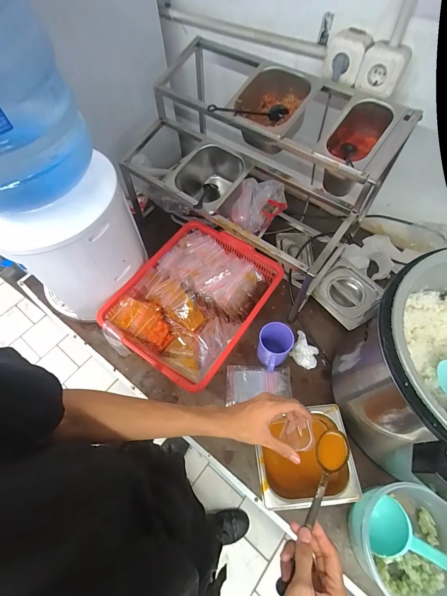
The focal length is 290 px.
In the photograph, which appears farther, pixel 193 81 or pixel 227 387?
pixel 193 81

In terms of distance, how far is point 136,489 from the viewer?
0.39 meters

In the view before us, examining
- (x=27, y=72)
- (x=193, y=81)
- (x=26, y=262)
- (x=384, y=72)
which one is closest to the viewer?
(x=27, y=72)

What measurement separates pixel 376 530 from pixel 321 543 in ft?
0.77

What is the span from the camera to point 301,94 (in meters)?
0.68

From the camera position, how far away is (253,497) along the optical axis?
0.60m

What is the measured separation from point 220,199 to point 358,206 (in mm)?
297

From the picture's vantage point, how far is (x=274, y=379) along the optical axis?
2.315 ft

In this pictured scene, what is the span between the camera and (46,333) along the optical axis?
1698 mm

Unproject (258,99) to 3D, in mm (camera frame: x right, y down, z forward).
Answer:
(84, -478, 703)

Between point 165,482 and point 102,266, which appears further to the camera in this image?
point 102,266

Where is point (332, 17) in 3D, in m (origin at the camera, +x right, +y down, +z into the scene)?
(0.232, -0.600, 0.624)

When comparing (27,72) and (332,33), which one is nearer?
(27,72)

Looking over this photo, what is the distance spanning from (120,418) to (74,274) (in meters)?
0.32

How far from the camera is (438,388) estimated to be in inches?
20.70

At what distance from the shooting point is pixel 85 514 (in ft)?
0.95

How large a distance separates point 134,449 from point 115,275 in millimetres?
386

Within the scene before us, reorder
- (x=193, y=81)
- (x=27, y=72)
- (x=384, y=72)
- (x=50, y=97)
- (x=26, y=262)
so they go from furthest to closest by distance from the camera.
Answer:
(x=193, y=81), (x=384, y=72), (x=26, y=262), (x=50, y=97), (x=27, y=72)

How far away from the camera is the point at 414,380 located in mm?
387

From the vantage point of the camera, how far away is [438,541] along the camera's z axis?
52.9 cm

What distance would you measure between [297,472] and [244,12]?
118.4cm

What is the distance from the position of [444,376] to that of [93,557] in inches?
23.17

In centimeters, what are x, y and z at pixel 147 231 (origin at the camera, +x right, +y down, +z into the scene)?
(-24.5, -21.3, 93.8)
